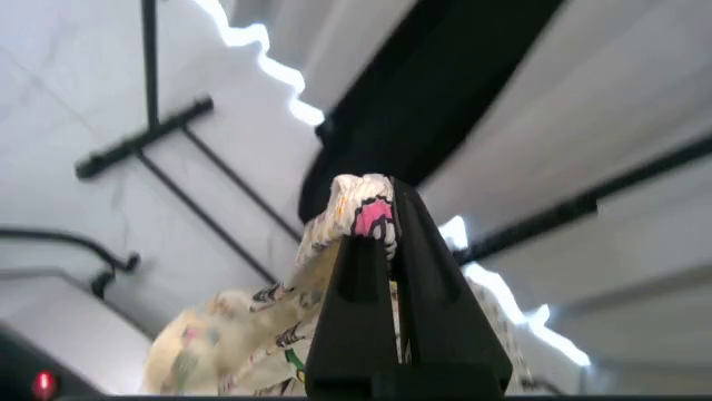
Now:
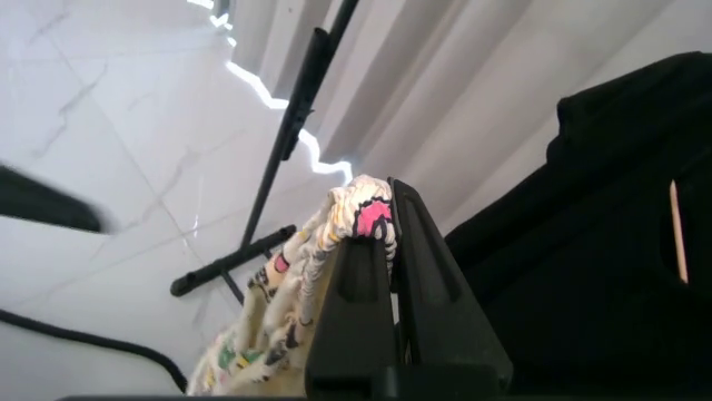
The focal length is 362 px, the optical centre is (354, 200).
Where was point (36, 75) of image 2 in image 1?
out of view
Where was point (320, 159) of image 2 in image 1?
[230, 24]
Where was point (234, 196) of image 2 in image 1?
[132, 71]
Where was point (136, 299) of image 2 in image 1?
[36, 187]
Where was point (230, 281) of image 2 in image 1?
[148, 162]
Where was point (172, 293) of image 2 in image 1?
[79, 177]
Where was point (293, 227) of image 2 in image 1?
[208, 99]
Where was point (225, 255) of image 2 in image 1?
[132, 136]
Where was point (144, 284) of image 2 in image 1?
[42, 172]
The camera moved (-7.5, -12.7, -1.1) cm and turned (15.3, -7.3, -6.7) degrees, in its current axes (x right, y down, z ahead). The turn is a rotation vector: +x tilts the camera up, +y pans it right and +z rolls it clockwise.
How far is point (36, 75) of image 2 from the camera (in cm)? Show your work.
Match in image 1: out of view, so can't triangulate
Depth by eye ≈ 111.0 cm
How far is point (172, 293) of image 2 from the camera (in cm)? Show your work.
Match in image 1: (79, 177)
Lens distortion: small
Without the rotation = (79, 177) rotated by (-15.3, 7.3, 6.7) degrees = (143, 245)
Shift in y = 245 - 293 = -48 px
Pixels from centre = 245 - 200 = 45 px
Depth = (focal length × move down - pixels from centre × move ahead) / shift = (362 × (-12.7) - 45 × (-1.1)) / (-48) = (-4597.4 - (-49.5)) / (-48) = -4547.9 / (-48) = 94.7 cm
